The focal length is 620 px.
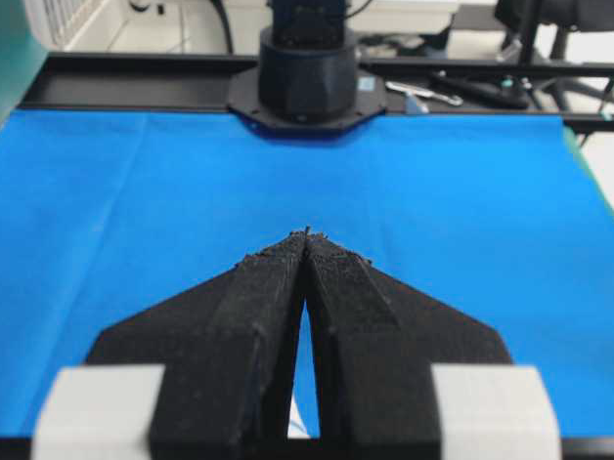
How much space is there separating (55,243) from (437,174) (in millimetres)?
403

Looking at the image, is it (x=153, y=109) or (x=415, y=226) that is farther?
(x=153, y=109)

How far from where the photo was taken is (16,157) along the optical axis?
0.701 m

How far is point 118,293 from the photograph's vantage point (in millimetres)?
122

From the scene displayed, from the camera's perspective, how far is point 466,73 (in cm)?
92.8

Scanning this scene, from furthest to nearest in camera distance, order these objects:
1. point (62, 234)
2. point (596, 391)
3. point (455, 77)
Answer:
1. point (455, 77)
2. point (62, 234)
3. point (596, 391)

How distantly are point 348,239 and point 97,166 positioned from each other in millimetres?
301

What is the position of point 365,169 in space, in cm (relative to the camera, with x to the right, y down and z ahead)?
(6.5, -6.8, 69.5)

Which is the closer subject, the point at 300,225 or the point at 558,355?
the point at 558,355

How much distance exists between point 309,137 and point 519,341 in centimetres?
65.6

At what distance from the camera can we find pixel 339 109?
0.770m

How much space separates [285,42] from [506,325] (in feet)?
2.240

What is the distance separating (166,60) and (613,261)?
662 millimetres

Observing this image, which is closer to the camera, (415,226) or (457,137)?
(415,226)

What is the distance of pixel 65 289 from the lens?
11.6cm

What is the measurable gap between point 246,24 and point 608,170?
938mm

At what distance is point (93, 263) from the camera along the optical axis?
55.2 cm

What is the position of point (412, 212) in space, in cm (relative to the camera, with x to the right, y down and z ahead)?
(10.6, -1.8, 63.0)

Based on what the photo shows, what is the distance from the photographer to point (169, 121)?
2.547 ft

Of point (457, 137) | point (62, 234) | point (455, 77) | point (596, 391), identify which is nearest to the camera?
point (596, 391)

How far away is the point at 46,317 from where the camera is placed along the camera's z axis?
101 mm

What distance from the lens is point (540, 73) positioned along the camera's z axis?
921mm

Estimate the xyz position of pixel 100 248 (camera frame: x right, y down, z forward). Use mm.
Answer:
(-192, 17, 574)
